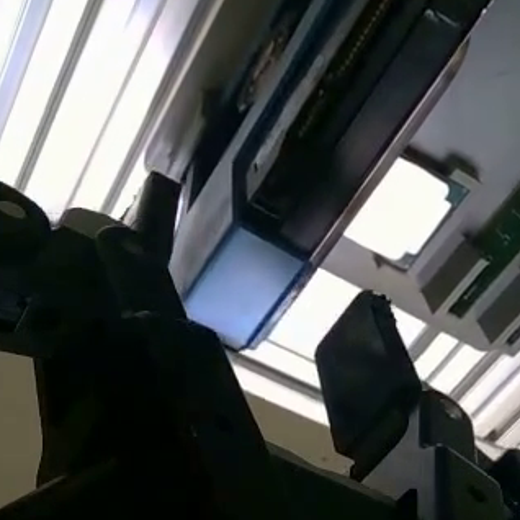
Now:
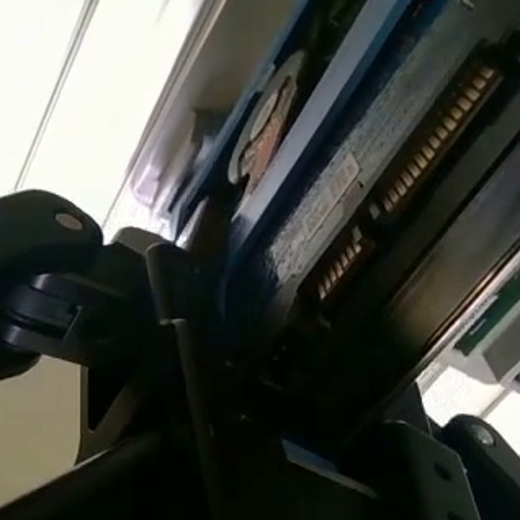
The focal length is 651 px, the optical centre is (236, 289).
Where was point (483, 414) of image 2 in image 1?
[475, 379]
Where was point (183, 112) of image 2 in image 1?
[191, 92]
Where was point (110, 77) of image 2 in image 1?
[119, 57]
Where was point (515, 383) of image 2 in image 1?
[507, 346]
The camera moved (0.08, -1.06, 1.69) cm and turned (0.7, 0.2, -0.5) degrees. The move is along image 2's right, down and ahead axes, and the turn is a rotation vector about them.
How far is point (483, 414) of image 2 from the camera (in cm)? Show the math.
Same point in image 1: (475, 379)
Lens distortion: small
Without the rotation = (475, 379) rotated by (-0.7, -0.2, 0.5) degrees = (472, 389)
Parallax in y = 389 - 414 = -25 px
Pixels from centre = 389 - 289 = 100 px
Depth = (focal length × move down - pixels from centre × move ahead) / parallax = (651 × (-1.06) - 100 × 1.69) / (-25) = (-690.06 - 169) / (-25) = -859.06 / (-25) = 34.4 cm
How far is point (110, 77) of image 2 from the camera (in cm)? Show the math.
Same point in image 1: (119, 57)
Lens distortion: small
Without the rotation = (119, 57) rotated by (-0.7, -0.2, 0.5) degrees = (119, 65)
Parallax in y = 65 - 77 = -12 px
Pixels from centre = 65 - 289 = -224 px
Depth = (focal length × move down - pixels from centre × move ahead) / parallax = (651 × (-1.06) - (-224) × 1.69) / (-12) = (-690.06 - (-378.56)) / (-12) = -311.5 / (-12) = 26.0 cm
